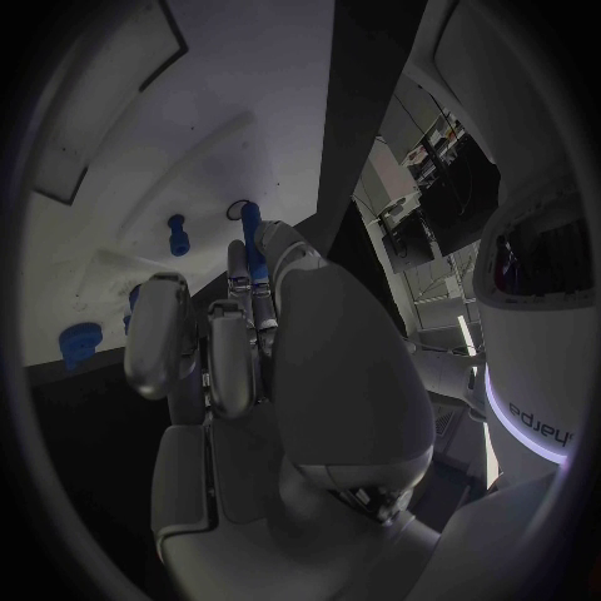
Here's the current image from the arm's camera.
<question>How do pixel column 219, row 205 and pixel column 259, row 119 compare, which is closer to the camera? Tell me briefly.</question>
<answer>pixel column 259, row 119</answer>
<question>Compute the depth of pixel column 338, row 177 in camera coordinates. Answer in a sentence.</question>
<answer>Pixel column 338, row 177 sits about 17.6 centimeters away.</answer>
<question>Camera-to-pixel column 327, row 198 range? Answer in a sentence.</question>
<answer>I'd say 20.9 centimeters.</answer>
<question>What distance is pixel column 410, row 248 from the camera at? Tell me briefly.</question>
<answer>About 121.3 centimeters.</answer>
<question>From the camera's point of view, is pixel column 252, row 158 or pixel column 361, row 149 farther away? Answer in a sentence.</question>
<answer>I think pixel column 361, row 149.</answer>
